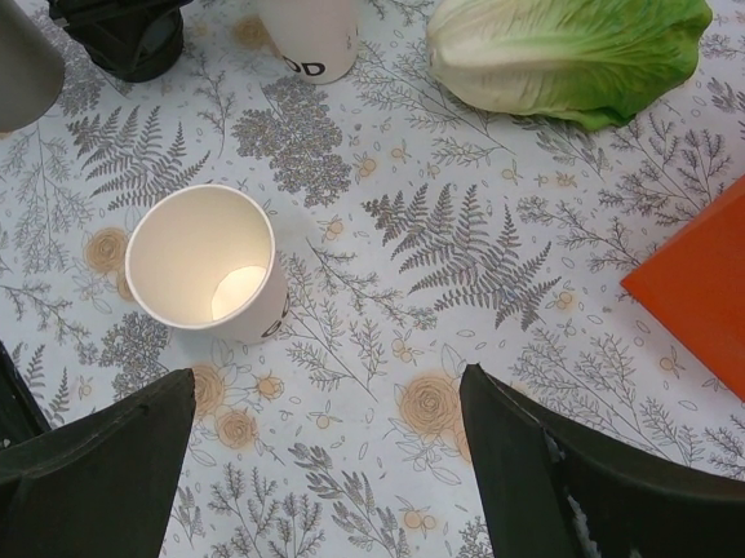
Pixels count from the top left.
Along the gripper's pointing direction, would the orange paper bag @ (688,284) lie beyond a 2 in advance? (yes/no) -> Yes.
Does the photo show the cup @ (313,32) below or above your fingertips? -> The cup @ (313,32) appears above the fingertips in the photo.
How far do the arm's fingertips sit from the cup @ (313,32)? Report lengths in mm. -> Something like 324 mm.
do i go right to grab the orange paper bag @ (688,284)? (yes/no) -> Yes.
